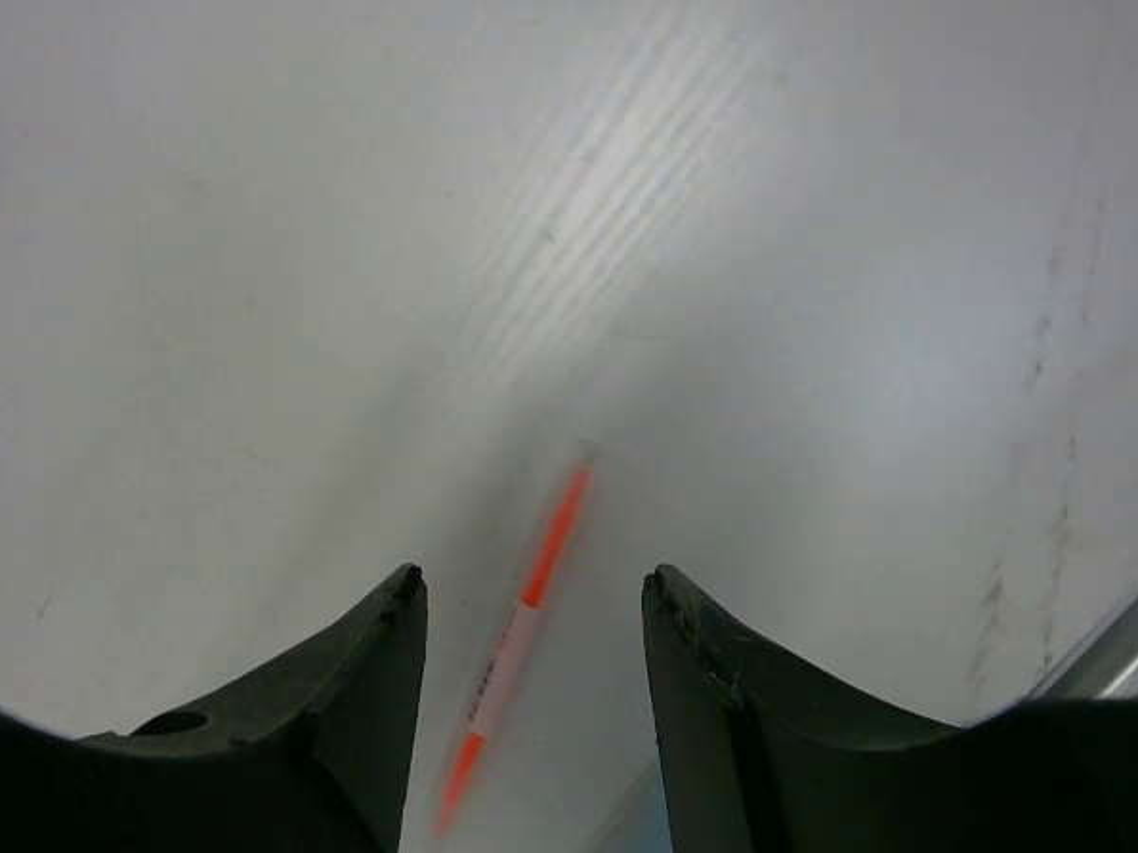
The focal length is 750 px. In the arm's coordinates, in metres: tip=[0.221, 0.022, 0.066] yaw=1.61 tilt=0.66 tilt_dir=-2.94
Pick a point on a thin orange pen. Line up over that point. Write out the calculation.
Thin orange pen: at (505, 666)
Spot straight below the gripper: (569, 488)
Offset right in the picture ≈ -0.021 m
Offset up in the picture ≈ -0.060 m
Picture right, in the arm's axes = (cos(yaw), sin(yaw)) = (cos(1.61), sin(1.61)) = (-0.039, 0.999)
Picture up, in the arm's axes = (-sin(yaw), cos(yaw)) = (-0.999, -0.039)
Move = offset right · picture right + offset up · picture up = -0.021 · (-0.039, 0.999) + (-0.060) · (-0.999, -0.039) = (0.061, -0.019) m
Goal = tip + move = (0.221, 0.022) + (0.061, -0.019) = (0.282, 0.003) m
Length of the move = √(0.061² + (-0.019)²) = 0.064 m
Lined up before moving (within 0.02 m)? 0.064 ≥ 0.02, so no
